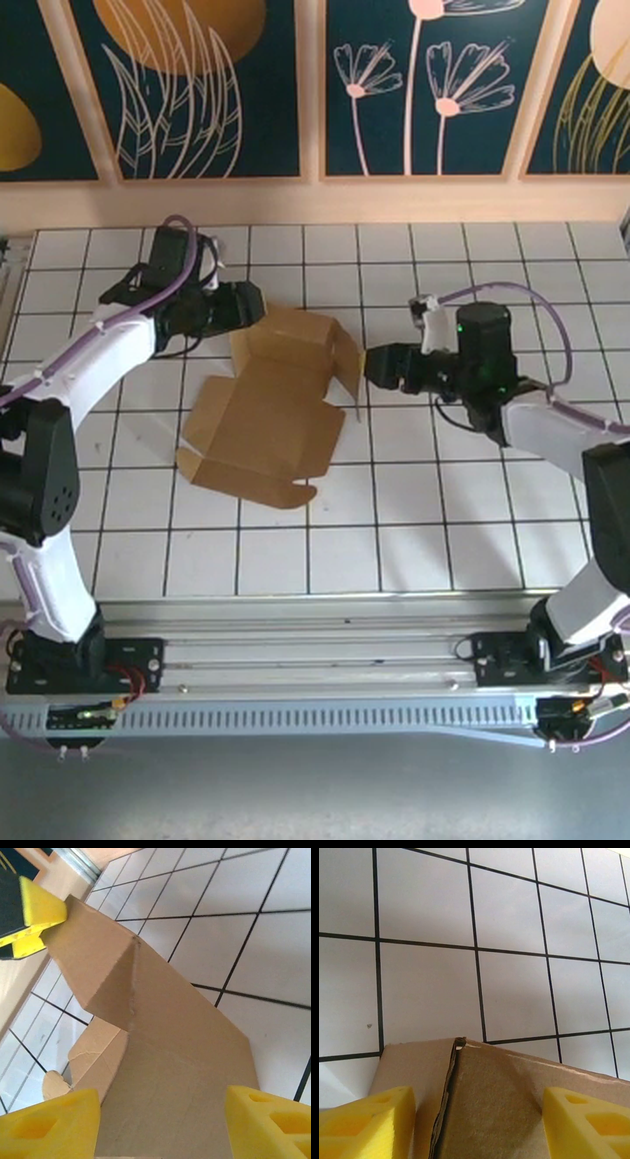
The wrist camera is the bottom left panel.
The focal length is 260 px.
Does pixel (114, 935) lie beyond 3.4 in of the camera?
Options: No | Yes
Yes
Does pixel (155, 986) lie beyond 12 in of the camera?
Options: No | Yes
No
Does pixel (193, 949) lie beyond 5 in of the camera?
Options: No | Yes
Yes
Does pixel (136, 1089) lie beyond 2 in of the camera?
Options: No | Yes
Yes
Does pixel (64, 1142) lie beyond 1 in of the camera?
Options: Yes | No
Yes
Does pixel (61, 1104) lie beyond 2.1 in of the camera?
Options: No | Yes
Yes
